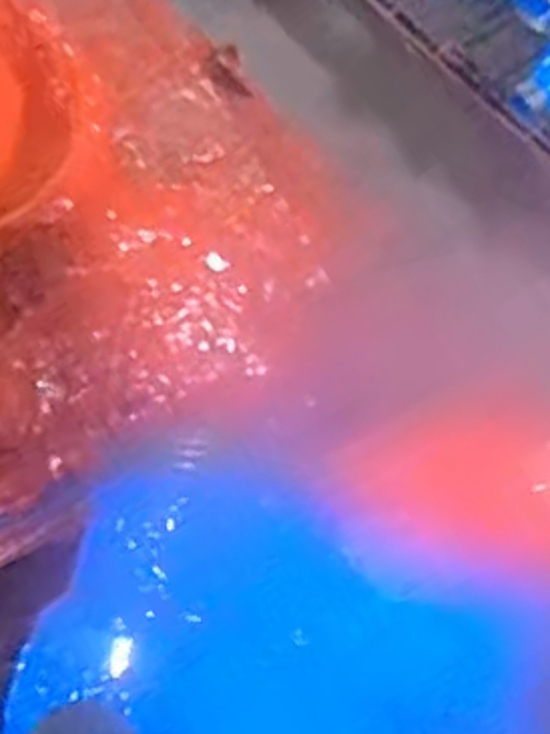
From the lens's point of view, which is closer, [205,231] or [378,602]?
[378,602]

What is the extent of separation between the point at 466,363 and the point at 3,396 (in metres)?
0.51

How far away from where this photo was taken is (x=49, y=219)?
0.42m

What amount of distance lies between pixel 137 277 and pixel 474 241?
474 millimetres

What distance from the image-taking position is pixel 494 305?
89.6 cm

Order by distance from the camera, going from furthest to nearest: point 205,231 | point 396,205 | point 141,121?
point 396,205 → point 141,121 → point 205,231

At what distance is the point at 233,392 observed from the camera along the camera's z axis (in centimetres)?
49.1

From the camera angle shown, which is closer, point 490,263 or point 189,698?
point 189,698

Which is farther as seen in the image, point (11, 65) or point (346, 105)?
point (346, 105)

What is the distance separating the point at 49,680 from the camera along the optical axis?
0.16 m

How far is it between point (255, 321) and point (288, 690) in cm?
33.5

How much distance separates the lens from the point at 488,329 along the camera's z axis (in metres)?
0.90

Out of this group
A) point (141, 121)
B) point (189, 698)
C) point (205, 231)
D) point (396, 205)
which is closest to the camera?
point (189, 698)

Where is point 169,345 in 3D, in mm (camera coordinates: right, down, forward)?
(-44, -8, 476)

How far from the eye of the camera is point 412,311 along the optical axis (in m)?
0.90

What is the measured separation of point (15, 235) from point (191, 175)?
0.11 m

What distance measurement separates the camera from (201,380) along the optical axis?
19.09 inches

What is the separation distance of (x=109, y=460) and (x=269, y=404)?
0.241 feet

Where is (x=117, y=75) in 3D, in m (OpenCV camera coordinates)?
(-0.076, -0.140, 0.561)

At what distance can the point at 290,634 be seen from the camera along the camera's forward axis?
161 millimetres

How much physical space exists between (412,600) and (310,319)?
346 mm

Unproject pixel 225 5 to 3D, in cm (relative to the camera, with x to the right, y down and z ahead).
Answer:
(-4.1, -29.8, 96.6)

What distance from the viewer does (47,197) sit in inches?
16.71
